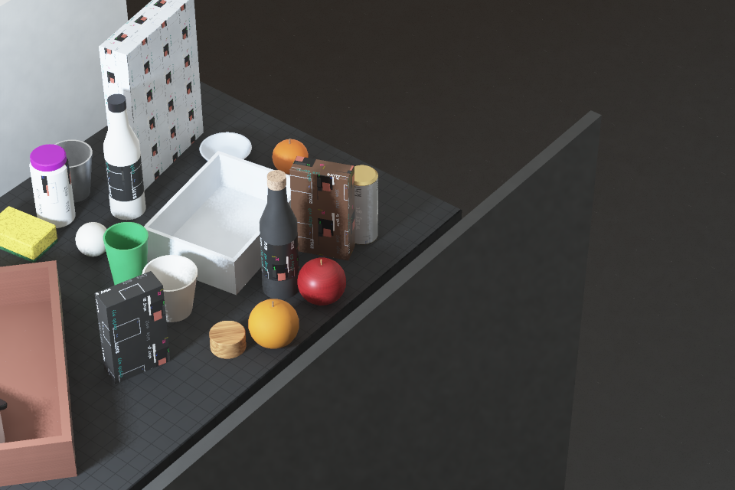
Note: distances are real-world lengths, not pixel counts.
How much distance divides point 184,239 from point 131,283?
0.330 m

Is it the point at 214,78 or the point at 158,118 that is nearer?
the point at 158,118

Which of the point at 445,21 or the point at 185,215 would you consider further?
the point at 445,21

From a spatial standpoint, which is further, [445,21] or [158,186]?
[445,21]

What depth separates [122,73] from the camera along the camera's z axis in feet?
10.147

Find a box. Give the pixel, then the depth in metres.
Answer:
(132, 327), 2.852 metres

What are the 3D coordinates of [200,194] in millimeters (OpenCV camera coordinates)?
(-284, -85, 3207)

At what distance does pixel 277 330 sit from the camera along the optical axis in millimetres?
2913

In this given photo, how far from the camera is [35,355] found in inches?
115.96

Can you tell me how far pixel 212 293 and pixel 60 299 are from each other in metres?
0.249

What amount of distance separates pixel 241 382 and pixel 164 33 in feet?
2.073

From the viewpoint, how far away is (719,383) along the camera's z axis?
4.246 metres

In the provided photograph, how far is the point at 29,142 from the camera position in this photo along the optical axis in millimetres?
3489

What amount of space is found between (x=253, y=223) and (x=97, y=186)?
29.2 cm

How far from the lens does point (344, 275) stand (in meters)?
3.016

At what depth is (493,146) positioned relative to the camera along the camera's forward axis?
4.906 metres

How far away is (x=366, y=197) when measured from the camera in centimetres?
308.0

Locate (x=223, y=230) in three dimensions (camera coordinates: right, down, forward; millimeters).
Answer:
(-242, -24, 3174)
